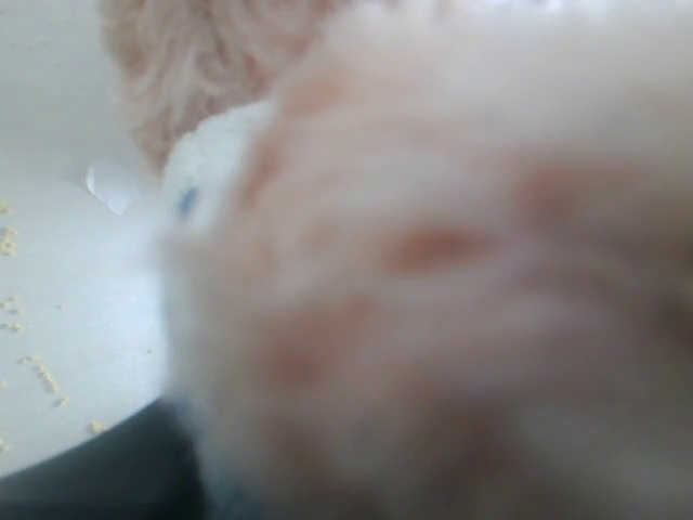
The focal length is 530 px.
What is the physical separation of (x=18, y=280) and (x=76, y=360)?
1.33 inches

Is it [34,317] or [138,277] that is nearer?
[34,317]

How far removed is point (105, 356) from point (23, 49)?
0.373 feet

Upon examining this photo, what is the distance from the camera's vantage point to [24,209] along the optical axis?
0.180 meters

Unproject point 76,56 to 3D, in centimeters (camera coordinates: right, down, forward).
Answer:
(-10.5, -7.0, 21.1)

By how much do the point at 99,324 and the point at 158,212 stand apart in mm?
57

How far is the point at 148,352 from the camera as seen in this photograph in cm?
21.4

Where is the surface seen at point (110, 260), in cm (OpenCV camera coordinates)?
(-9.0, 0.9, 20.7)

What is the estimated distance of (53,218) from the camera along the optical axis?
18.9cm

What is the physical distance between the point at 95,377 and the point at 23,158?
0.262 ft

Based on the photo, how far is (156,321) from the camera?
22.1 centimetres

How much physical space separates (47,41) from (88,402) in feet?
0.435

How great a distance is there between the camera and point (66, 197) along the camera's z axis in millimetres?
195

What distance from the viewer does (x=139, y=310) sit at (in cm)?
21.4

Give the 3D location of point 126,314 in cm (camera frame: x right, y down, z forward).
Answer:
(-8.5, 3.1, 20.8)

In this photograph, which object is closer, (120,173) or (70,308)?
(70,308)

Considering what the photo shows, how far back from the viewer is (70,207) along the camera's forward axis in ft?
0.642

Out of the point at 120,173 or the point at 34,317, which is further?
the point at 120,173

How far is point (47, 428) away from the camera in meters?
0.173

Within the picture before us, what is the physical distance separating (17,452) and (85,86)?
0.134 metres

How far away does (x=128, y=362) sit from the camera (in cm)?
20.5
